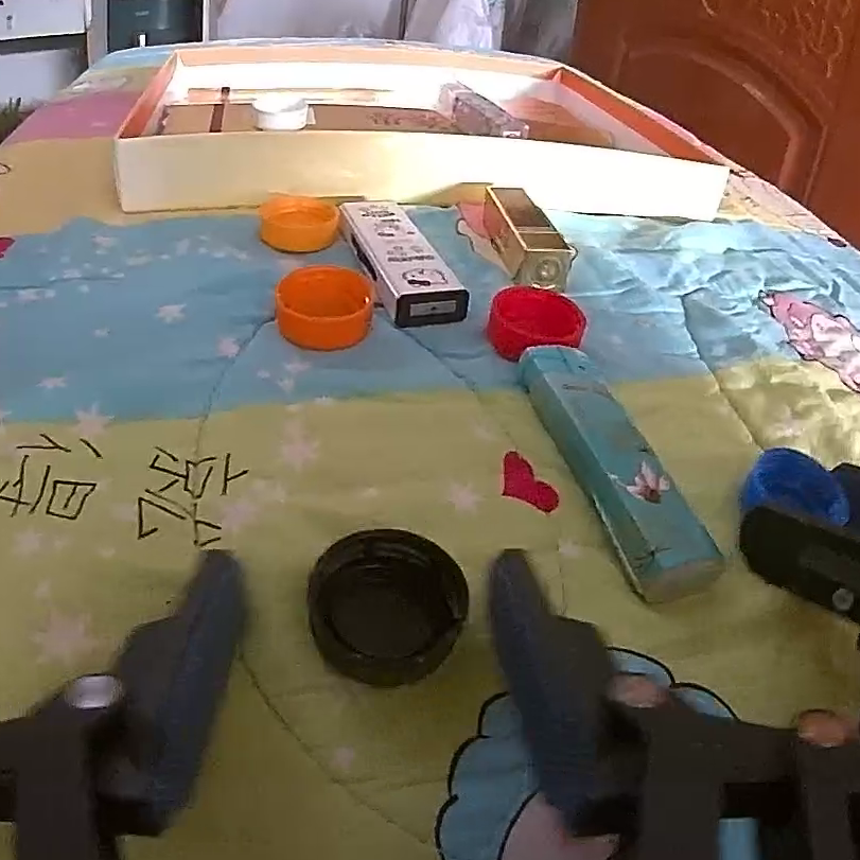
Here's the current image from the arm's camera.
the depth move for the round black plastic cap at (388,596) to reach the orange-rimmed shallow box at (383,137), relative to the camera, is farther
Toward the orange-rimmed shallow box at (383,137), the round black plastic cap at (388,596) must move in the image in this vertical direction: up.
